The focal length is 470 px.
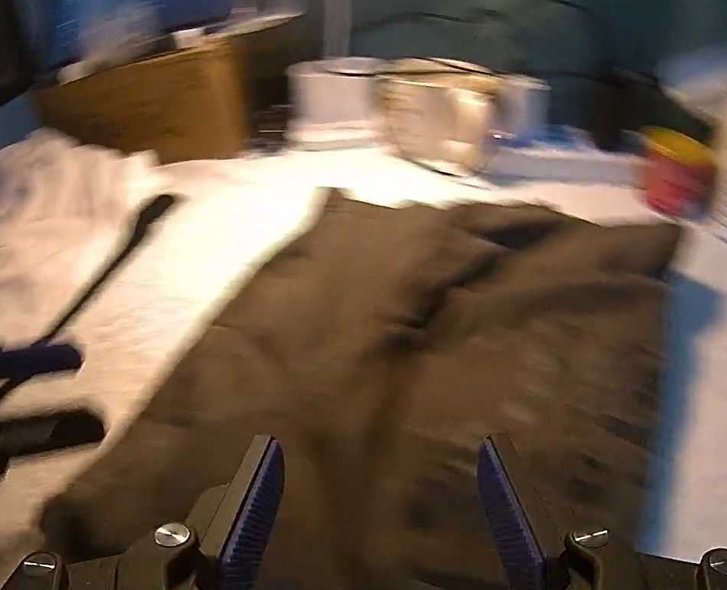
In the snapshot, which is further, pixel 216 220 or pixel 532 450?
pixel 216 220

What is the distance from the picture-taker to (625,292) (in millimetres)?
231

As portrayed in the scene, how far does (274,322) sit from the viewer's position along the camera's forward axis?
0.903 ft

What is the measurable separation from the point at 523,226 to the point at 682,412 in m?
0.16

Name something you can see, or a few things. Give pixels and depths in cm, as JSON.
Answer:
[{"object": "red-yellow tin", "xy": [679, 173], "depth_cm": 31.4}]

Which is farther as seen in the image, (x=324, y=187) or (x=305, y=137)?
(x=305, y=137)

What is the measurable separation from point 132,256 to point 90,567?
1.106ft

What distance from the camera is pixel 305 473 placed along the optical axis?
0.646 feet

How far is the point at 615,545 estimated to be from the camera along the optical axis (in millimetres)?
66

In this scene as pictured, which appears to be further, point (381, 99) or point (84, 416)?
point (381, 99)

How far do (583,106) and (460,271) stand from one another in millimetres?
247

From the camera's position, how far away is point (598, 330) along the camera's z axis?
22.3 cm

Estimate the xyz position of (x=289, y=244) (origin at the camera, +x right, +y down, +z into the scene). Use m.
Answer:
(-0.054, -0.037, 0.339)

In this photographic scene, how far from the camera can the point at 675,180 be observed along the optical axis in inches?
12.61

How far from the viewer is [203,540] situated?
0.07m

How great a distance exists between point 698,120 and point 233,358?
0.42 meters

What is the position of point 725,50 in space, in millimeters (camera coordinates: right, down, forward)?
(298, -212, 271)

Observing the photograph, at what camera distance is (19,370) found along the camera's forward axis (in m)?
0.18
